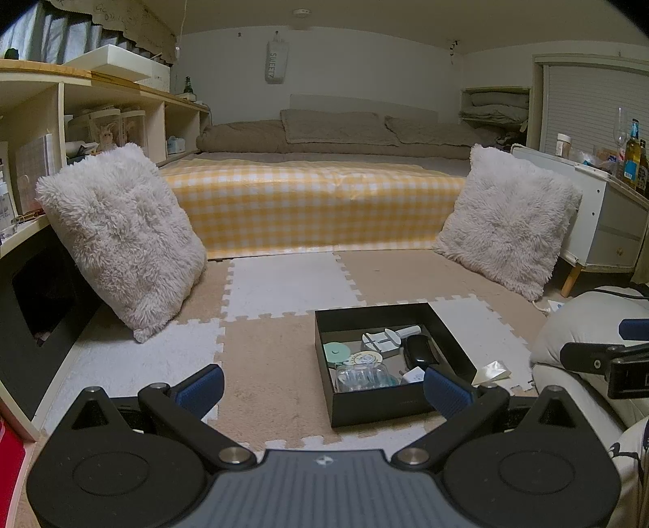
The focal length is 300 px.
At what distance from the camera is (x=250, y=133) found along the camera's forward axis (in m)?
1.61

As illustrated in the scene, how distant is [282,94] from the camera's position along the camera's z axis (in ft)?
5.80

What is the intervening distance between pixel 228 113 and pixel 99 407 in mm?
2214

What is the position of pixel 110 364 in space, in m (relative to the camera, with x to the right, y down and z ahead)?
(-0.377, 0.122, 0.425)

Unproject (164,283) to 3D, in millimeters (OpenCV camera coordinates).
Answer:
(-305, -23, 522)

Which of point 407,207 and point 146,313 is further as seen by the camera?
point 407,207

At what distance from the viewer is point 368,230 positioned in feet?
2.76

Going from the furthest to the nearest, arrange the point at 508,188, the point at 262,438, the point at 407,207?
the point at 407,207, the point at 508,188, the point at 262,438

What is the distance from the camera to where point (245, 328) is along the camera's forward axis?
542mm

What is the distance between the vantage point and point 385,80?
1.82 m

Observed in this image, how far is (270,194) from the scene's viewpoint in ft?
2.35

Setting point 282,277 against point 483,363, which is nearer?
point 483,363

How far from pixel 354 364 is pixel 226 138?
165.9cm

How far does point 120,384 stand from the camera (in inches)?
15.39

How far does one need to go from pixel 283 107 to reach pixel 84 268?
1.92 metres

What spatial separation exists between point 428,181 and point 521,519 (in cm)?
88.1

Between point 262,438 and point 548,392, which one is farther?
point 262,438

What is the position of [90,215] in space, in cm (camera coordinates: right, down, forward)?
(-38.5, -13.2, 37.3)

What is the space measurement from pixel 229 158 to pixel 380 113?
4.077ft

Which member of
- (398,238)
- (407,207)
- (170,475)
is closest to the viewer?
(170,475)

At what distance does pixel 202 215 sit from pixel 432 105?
2.17 meters

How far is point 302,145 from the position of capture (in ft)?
5.38

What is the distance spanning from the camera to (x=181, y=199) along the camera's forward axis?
67.7cm
